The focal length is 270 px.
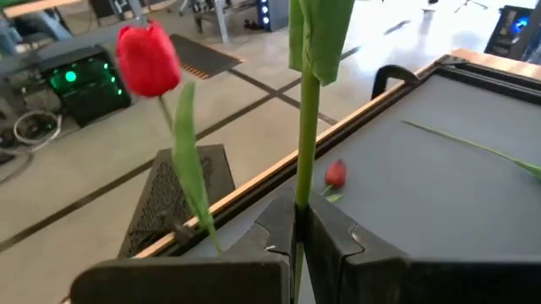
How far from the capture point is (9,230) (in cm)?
149.6

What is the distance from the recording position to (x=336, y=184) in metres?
0.443

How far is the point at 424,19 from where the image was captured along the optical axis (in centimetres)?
316.3

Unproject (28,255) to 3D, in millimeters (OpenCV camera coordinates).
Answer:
(-1237, 509, 1367)

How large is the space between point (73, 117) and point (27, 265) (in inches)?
48.88

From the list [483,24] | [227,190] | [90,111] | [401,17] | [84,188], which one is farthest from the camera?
[401,17]

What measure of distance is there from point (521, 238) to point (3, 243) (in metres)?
2.088

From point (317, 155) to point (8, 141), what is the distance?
2.583 meters

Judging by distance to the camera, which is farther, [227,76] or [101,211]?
[227,76]

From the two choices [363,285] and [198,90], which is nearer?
[363,285]

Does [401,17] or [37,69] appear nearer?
[37,69]

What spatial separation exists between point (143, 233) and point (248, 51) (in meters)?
2.549

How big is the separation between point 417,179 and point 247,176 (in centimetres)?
122.1

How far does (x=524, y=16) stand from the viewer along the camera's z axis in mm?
1866

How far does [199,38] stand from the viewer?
10.829ft

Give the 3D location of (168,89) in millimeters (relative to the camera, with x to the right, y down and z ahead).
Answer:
(-72, -45, 188)

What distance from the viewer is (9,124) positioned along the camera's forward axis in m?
2.114

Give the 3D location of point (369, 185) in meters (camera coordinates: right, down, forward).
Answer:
(0.161, 0.051, 0.455)

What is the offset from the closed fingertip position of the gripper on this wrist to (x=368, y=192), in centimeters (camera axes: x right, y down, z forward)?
(14.6, 4.2, 33.5)

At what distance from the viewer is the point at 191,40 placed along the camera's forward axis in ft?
10.736

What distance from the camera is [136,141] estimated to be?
6.447 feet

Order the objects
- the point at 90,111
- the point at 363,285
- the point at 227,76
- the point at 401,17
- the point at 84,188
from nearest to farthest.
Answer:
1. the point at 363,285
2. the point at 84,188
3. the point at 90,111
4. the point at 227,76
5. the point at 401,17

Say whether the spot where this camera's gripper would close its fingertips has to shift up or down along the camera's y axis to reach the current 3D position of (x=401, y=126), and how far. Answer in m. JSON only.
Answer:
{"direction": "up", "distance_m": 0.077}

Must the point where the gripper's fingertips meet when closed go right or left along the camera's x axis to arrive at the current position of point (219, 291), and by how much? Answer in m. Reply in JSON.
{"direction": "left", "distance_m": 0.017}

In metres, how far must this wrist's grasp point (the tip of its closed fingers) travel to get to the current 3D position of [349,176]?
0.384

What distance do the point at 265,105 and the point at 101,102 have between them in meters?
1.331

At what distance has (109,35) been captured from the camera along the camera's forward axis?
2.217 meters
